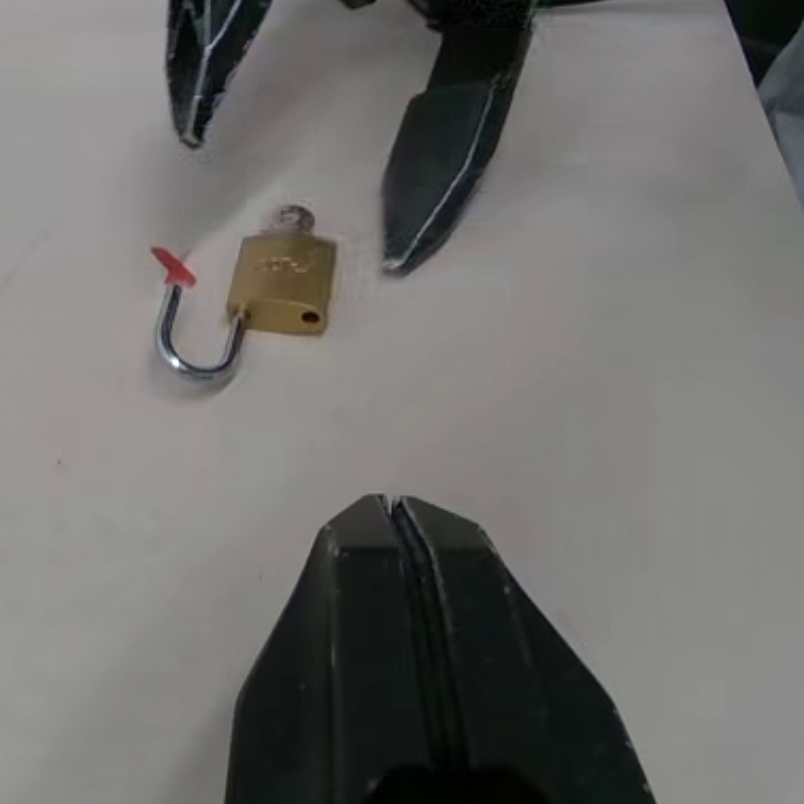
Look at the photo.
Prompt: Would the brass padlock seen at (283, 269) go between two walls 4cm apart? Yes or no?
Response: yes

